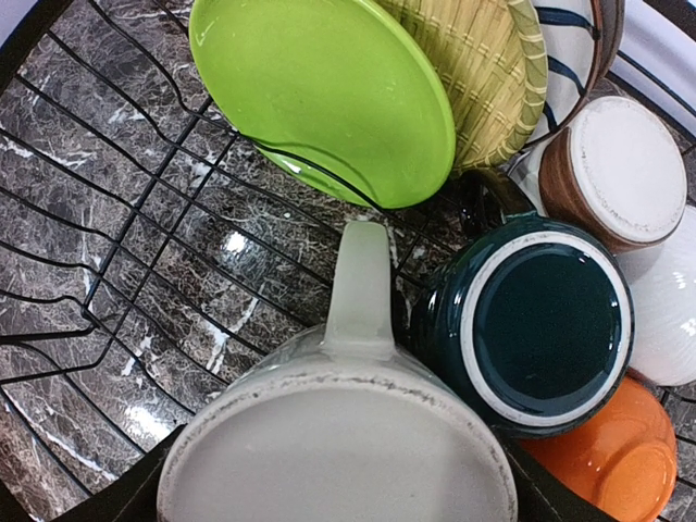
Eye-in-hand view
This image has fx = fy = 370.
### With 2 inches more along my pointing direction, would I still be short of the mug at x=523, y=325?
no

### With 0.94 inches more along my pointing direction, would I still be short of the orange bowl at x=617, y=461?
no

### With 12 inches more along my pointing direction, would I still be short of the lime-green plate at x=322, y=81?
no

### Determine if the mug at x=523, y=325 is positioned left of the end effector.
no

